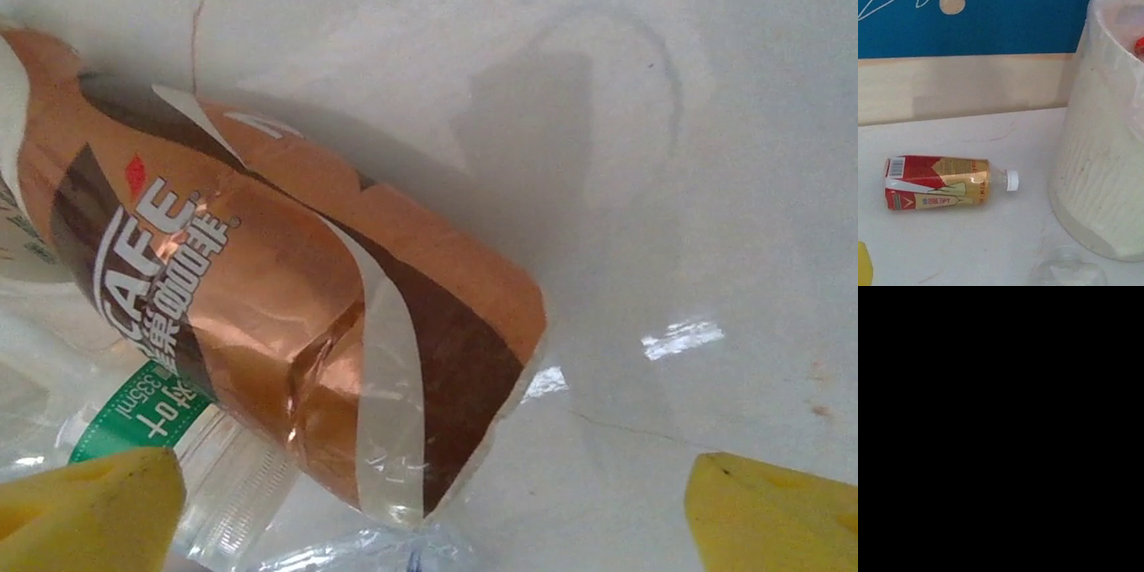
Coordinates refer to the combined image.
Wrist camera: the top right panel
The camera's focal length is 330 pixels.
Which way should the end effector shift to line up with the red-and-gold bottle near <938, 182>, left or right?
left
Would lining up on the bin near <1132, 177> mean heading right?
yes
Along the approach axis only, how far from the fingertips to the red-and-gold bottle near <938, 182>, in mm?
approximately 297 mm
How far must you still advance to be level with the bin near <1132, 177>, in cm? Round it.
approximately 23 cm
